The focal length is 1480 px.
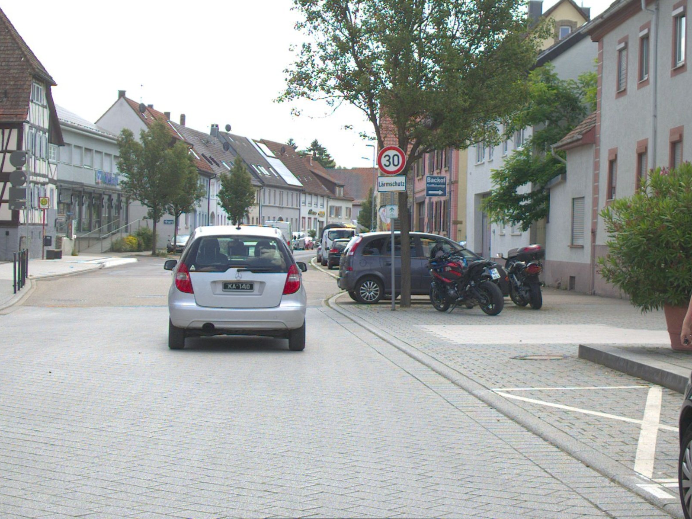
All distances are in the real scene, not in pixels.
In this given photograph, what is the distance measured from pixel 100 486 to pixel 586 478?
292 centimetres

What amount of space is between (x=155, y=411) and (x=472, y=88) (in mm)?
16976

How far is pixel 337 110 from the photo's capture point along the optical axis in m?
31.3

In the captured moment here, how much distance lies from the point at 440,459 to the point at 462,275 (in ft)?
60.1

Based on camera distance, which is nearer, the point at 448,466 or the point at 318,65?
the point at 448,466

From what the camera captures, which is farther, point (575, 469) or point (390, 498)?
point (575, 469)

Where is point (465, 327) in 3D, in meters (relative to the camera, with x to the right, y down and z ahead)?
(1.91, 1.07, 23.68)

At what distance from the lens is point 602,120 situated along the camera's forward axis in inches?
1658

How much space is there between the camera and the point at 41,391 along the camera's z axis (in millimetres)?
13449

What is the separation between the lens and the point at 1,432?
35.8ft

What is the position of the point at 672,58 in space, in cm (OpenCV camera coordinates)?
(728, -445, 3309)

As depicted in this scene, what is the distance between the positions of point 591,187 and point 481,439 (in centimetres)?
3175

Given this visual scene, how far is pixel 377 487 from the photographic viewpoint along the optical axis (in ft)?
28.7

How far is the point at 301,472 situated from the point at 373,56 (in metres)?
22.4

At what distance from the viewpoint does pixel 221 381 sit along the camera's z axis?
1469cm

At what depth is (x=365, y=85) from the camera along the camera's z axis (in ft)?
99.3

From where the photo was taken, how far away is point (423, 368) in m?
16.6

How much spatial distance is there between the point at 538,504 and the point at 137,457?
9.55ft

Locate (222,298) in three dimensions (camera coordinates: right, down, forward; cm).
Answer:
(-151, 47, 1812)

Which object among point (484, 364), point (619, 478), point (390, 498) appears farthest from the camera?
point (484, 364)

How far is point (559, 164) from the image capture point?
4625 centimetres

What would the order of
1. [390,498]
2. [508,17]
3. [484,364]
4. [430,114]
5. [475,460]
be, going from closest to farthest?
[390,498], [475,460], [484,364], [508,17], [430,114]

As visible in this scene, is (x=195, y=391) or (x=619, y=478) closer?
(x=619, y=478)
